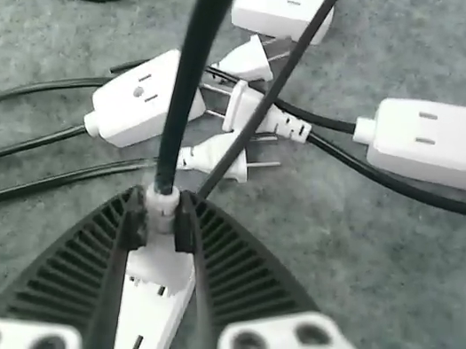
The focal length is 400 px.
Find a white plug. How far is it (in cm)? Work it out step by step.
Pixel: (415, 136)
Edge pixels: (407, 176), (419, 100)
Span in pixels = sqrt((419 - 407)^2 + (176 - 100)^2) = 77 px
True span: about 3.1 cm
Depth = focal length * true span / span in pixels = 400 * 3.1 / 77 = 16.1 cm
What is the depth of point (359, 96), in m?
0.188
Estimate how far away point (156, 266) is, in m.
0.129
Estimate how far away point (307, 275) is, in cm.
16.1
